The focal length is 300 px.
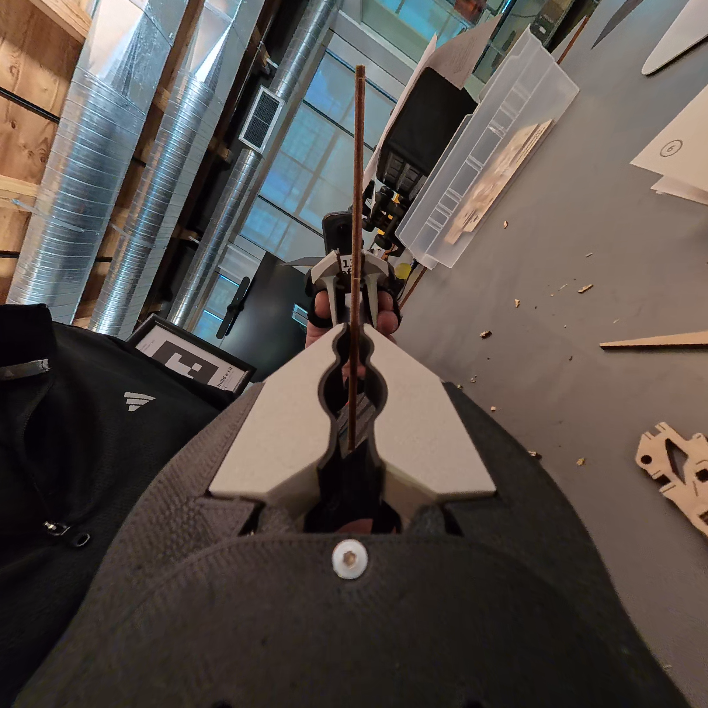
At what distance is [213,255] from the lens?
4.42 m

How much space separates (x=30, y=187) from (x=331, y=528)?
11.642ft

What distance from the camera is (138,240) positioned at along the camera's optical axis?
3007mm

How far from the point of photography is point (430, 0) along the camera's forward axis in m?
3.99

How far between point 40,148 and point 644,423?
3.86 meters

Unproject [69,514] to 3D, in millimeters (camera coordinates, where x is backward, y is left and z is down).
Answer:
(-200, 191, 108)

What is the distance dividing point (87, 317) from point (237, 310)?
5.167ft

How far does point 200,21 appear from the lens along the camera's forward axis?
2513mm

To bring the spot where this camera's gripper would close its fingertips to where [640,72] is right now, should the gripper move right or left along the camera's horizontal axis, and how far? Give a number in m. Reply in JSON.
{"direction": "right", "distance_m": 0.265}

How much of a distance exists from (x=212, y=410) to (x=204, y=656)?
34.9cm

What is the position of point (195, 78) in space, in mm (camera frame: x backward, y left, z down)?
(-2608, 1394, -2420)

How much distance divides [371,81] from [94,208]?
13.665ft

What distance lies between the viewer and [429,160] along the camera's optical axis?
645 mm

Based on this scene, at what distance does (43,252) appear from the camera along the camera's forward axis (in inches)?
88.38

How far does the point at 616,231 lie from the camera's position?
0.19 meters

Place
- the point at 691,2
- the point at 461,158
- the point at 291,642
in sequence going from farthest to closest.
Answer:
the point at 461,158 → the point at 691,2 → the point at 291,642

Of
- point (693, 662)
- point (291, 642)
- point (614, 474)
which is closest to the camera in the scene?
point (291, 642)

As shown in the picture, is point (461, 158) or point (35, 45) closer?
point (461, 158)

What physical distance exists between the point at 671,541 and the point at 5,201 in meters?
3.66

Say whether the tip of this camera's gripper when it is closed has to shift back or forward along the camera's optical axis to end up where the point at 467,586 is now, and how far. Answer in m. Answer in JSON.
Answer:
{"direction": "back", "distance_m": 0.106}

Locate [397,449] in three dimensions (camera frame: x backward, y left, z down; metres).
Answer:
(-0.073, -0.011, 0.024)

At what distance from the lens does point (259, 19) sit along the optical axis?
128.07 inches

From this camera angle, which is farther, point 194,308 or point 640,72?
point 194,308

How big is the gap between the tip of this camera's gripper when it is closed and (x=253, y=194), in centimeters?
543.2

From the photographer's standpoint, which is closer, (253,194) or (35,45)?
(35,45)

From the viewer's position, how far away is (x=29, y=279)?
2.29 m

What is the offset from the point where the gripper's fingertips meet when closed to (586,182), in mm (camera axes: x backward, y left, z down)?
(-104, -201, -133)
